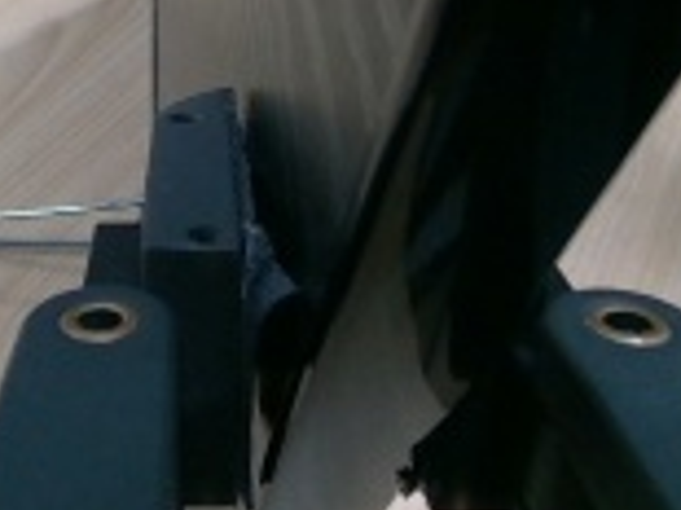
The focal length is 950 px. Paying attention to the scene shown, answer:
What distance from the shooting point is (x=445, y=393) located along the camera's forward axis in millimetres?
82

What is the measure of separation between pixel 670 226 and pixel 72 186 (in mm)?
302

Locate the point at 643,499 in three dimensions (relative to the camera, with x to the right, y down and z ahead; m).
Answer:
(0.019, 0.015, 0.065)

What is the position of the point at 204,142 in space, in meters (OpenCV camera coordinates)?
(-0.015, -0.012, 0.102)

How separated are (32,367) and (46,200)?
0.833 ft

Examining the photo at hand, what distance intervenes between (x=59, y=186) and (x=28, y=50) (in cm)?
6.2

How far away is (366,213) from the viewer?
0.227 ft

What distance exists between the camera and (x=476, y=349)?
0.078 meters

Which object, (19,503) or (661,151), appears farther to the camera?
(661,151)

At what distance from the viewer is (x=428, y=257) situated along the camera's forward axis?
0.071m

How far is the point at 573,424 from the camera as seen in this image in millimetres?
75

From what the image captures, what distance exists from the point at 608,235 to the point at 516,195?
408 mm

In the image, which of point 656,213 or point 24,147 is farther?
point 656,213

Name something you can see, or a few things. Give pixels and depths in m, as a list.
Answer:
- thin metal clip [15, 226]: 0.299 m

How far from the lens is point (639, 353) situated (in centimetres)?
7.8

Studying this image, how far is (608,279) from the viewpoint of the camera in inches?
17.36

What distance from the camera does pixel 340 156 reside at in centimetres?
7.5
